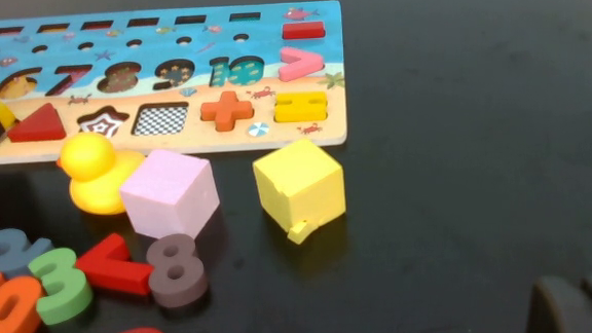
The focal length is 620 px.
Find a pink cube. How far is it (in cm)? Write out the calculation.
Location: (170, 196)
Opposite edges: (120, 193), (217, 193)
Apparent span = 217 − 120 = 97 px
Physical span ≈ 4.5 cm
Depth = focal length × physical span ÷ apparent span = 620 × 4.5 ÷ 97 = 28.8 cm
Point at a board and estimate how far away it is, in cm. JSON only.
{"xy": [128, 76], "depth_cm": 39.7}
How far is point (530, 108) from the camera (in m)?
0.352
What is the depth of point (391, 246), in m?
0.283
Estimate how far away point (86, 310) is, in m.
0.268
